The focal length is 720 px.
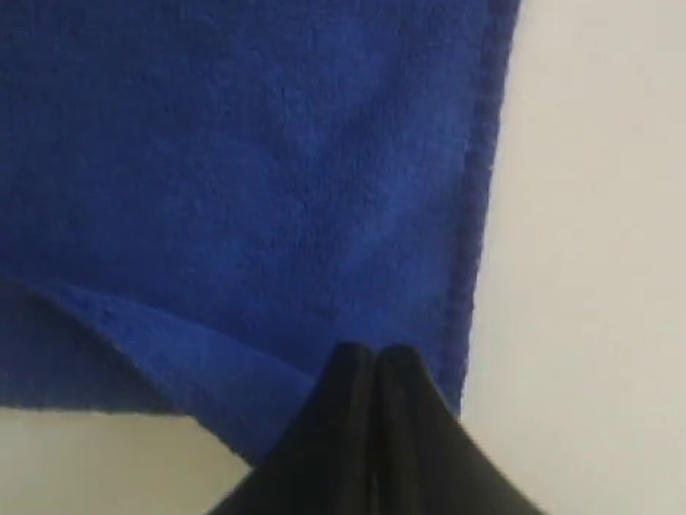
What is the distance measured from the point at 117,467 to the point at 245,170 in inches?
2.87

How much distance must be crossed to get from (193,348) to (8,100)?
0.06 m

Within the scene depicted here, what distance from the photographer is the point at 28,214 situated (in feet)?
0.45

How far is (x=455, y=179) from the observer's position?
14.1cm

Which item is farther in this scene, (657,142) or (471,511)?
(657,142)

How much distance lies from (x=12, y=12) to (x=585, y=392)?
13.8 cm

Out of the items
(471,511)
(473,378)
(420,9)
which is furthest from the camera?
(473,378)

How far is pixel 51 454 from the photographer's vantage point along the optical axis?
16.0 cm

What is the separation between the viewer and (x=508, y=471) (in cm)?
16.9

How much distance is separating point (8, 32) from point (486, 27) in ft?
0.28

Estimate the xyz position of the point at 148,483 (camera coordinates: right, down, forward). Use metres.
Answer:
(-0.042, 0.049, 0.164)

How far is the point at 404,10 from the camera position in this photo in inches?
5.02

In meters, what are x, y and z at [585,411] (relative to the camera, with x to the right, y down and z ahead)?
(0.055, 0.035, 0.164)

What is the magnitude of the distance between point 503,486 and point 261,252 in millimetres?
77

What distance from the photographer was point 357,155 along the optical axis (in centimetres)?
13.6

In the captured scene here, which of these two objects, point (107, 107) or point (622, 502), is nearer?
point (107, 107)

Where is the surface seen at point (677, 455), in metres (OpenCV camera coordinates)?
(0.078, 0.046, 0.170)

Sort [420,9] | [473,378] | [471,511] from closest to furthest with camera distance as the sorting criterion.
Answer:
[471,511]
[420,9]
[473,378]

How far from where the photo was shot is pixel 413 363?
109 millimetres

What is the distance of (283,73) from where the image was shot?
130 millimetres

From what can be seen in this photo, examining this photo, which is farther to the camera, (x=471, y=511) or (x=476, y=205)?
(x=476, y=205)

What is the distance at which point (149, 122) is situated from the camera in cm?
13.3

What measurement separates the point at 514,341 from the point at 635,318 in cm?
2.7
